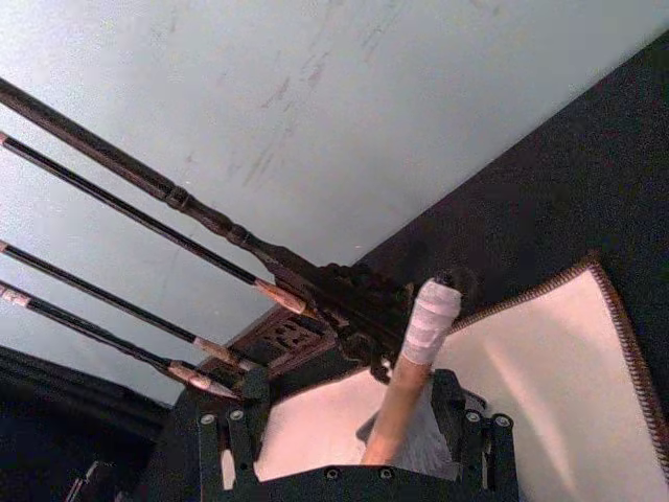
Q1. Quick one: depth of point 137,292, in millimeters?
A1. Close to 657 mm.

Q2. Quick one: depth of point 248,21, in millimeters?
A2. Close to 316 mm.

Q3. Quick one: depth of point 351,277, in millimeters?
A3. Close to 293 mm.

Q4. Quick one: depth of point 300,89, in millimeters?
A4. Close to 351 mm.

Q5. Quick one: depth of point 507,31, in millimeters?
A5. Close to 292 mm.

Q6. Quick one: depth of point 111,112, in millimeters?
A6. Close to 403 mm.

